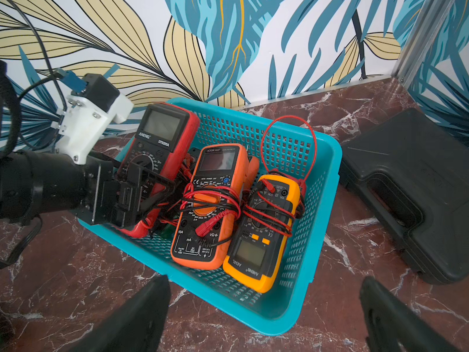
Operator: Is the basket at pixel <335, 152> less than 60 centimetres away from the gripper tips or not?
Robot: yes
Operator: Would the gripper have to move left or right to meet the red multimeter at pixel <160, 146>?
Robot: left
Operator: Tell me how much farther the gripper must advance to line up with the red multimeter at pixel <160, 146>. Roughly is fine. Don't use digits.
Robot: twenty-two centimetres
